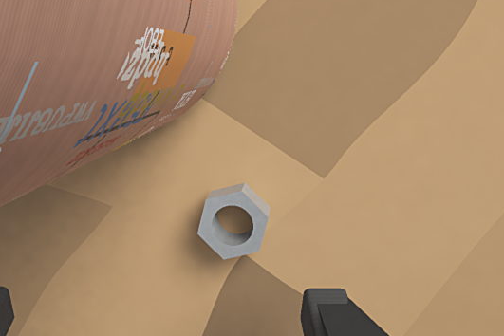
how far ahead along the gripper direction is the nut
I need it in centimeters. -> 2.5 cm
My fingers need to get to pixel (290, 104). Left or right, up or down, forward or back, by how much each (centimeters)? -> right 3.1 cm, up 2.9 cm, forward 3.7 cm
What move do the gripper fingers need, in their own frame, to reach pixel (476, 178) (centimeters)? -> right 7.6 cm, up 1.4 cm, forward 2.4 cm
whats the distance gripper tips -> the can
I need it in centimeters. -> 8.0 cm
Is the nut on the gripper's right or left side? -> right
